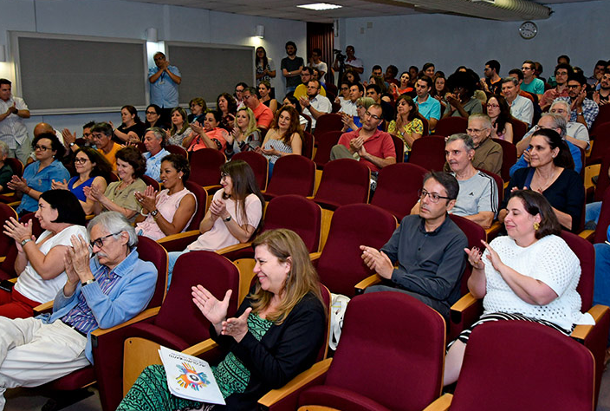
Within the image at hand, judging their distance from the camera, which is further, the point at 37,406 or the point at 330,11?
the point at 330,11

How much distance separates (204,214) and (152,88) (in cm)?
676

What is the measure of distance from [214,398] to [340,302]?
35.5 inches

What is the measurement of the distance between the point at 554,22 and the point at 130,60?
312 inches

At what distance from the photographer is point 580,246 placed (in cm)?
262

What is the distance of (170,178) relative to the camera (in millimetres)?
4169

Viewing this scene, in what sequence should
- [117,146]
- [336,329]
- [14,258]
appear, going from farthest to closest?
[117,146] → [14,258] → [336,329]

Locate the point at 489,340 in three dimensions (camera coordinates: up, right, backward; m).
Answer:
(-0.45, 0.62, -1.94)

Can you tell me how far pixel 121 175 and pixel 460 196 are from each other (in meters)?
2.50

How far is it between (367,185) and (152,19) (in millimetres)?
7586

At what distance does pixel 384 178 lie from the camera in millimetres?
4284

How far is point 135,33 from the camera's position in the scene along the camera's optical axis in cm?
1029

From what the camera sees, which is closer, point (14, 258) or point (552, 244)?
point (552, 244)

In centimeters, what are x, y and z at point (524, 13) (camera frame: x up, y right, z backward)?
(340, 389, -1007)

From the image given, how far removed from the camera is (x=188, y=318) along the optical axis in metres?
2.76

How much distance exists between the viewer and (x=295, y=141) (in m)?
5.66

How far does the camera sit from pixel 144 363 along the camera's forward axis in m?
2.67

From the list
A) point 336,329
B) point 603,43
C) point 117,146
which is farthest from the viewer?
point 603,43

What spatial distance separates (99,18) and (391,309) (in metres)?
9.14

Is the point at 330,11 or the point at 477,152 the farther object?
the point at 330,11

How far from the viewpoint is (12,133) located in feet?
28.2

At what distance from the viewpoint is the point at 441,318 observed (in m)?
2.06

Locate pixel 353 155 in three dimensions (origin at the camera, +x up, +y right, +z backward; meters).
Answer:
(0.45, 0.45, -5.25)
